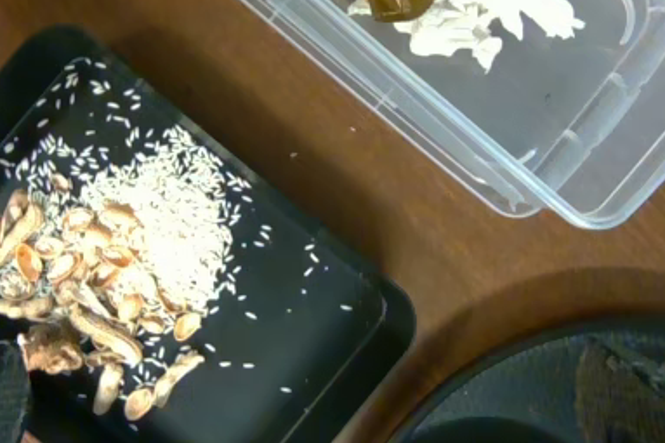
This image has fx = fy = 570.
How should I move — left/right, up/down — so the gripper aims at the shallow black tray near [238, 429], in cm? -> left by 4.2 cm, then down by 22.1 cm
how far do the fingers have to go forward to get to the shallow black tray near [238, 429]
Measure in cm. -> roughly 16.8 cm
